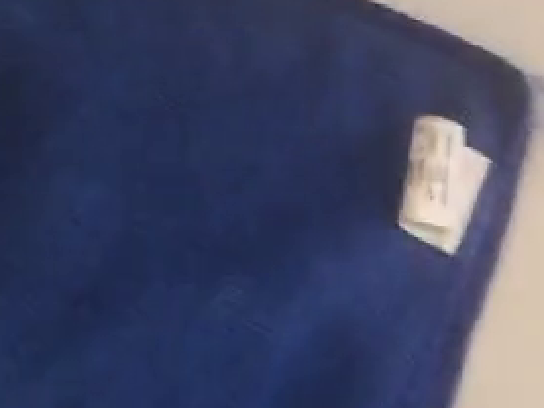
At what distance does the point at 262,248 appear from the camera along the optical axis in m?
0.219

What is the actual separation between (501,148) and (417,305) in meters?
0.045

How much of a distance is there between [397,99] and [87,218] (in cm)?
7.7

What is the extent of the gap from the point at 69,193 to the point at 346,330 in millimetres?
67

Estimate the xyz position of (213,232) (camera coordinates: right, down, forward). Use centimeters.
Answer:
(-1.3, 0.6, 22.0)

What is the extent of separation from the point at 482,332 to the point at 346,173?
4.9cm

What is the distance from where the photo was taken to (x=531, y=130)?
23.7 cm

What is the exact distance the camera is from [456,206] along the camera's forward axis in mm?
228

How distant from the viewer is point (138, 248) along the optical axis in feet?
0.717

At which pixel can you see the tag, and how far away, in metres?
[440,183], 0.227 metres

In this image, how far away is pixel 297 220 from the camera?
22.2cm

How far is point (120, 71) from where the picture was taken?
230 mm

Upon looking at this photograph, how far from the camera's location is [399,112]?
233mm

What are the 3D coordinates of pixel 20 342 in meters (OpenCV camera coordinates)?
(-0.052, 0.029, 0.210)

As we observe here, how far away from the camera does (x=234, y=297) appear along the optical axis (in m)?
0.215
